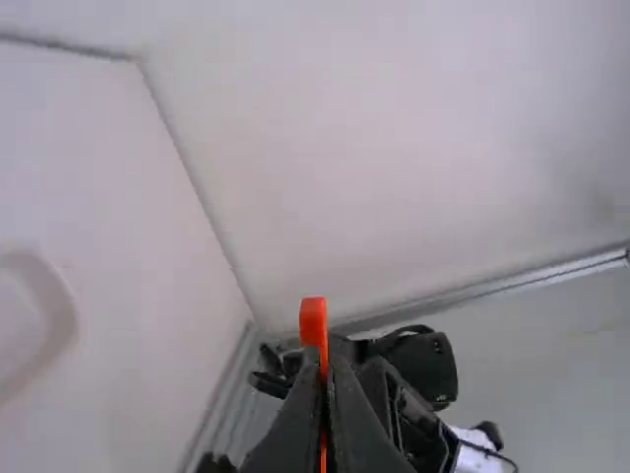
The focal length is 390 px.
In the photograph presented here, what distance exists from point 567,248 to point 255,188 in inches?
31.28

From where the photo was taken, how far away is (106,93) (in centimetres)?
72.8

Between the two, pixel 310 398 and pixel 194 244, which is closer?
pixel 310 398

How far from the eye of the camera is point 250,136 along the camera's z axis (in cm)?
91.9

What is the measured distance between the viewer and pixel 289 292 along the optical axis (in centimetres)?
103.8

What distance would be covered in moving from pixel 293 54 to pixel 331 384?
892 mm

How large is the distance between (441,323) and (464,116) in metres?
0.516

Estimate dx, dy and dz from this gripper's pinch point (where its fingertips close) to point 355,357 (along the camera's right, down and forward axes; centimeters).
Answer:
(2.7, 6.6, 23.5)

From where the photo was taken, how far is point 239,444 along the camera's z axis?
2.441ft

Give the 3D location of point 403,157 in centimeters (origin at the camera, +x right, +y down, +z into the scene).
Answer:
(18.8, -19.6, 90.8)

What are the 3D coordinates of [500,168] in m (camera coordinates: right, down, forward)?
(0.416, -0.170, 0.899)

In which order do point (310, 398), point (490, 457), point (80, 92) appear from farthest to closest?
point (80, 92) > point (490, 457) > point (310, 398)

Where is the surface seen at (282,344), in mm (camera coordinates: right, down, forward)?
(-112, 282, 1041)

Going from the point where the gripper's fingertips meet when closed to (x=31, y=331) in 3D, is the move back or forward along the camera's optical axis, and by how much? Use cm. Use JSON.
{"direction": "forward", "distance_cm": 35.2}

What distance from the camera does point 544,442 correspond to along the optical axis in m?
1.004

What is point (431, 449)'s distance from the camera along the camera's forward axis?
0.702ft

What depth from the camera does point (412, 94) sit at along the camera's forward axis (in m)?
0.862

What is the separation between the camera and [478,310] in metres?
0.987

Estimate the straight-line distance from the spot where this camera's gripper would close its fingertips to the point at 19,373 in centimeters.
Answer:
48.1

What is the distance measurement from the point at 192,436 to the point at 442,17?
0.958 meters

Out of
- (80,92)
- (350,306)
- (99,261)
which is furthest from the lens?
(350,306)

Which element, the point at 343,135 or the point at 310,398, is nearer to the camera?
the point at 310,398

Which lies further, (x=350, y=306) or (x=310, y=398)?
(x=350, y=306)

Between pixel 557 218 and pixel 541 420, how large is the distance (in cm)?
53.5

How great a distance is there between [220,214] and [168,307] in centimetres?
33.4

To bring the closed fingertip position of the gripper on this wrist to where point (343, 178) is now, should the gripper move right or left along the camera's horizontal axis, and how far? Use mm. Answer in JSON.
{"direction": "right", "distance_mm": 47}

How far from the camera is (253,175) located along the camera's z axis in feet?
3.113
